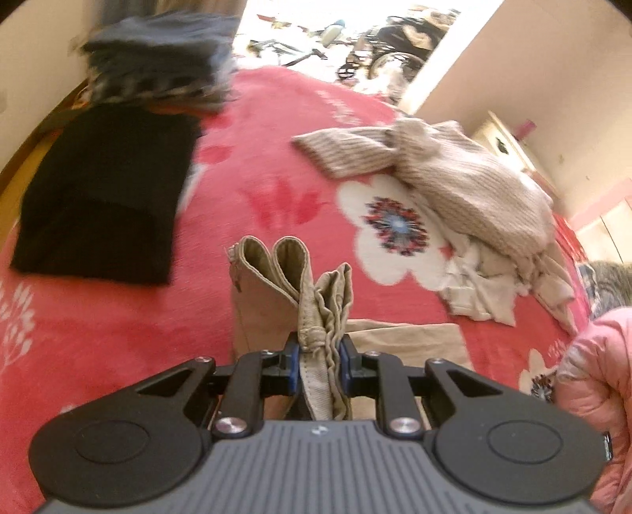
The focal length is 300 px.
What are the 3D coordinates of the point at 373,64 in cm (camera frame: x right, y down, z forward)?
(38.5, -145.6, 170.5)

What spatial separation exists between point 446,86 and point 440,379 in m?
1.871

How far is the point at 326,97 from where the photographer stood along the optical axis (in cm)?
61.3

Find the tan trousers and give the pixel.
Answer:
(276,292)

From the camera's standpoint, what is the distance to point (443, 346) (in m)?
0.361

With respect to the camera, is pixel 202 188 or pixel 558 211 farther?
pixel 558 211

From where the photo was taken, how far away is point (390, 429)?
0.061 meters

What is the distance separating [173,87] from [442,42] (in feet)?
6.040

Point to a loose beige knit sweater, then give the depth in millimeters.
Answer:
(454,178), 519 millimeters

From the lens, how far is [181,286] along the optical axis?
0.285m

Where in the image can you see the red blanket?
[118, 316]

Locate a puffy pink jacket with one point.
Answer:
(592, 379)

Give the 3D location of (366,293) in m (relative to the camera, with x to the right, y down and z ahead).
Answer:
(0.062, 0.029, 0.381)

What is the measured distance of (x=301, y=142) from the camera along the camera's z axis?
474mm

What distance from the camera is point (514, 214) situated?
0.497 m

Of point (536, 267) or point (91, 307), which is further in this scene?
point (536, 267)

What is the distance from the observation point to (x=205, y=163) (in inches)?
14.86

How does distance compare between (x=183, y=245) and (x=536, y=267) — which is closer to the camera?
(x=183, y=245)

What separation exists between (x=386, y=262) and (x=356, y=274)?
60 mm

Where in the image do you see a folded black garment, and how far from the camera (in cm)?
[103,198], 24.9 cm

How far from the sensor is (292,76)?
608mm

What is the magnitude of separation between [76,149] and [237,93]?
0.335 meters
